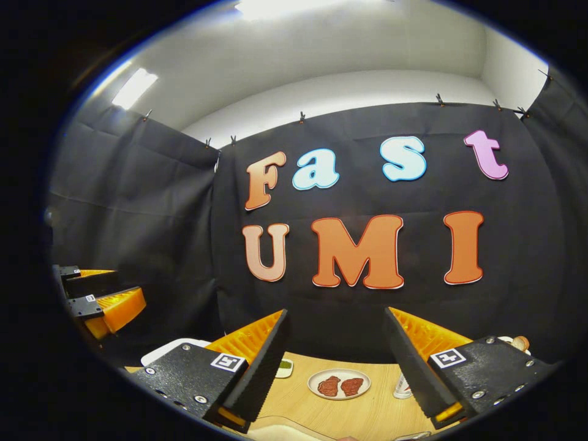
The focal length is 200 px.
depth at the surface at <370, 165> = 744 mm
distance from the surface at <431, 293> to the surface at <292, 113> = 1530 mm
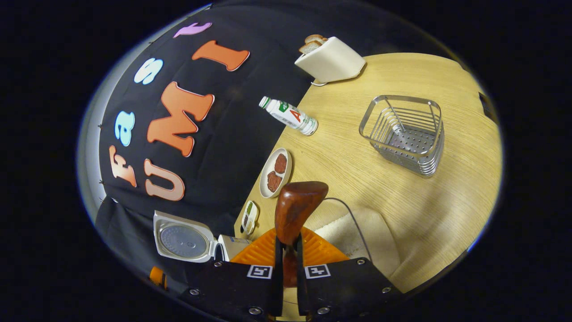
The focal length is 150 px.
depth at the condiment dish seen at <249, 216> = 626 mm
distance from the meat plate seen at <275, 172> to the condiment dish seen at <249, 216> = 291 mm
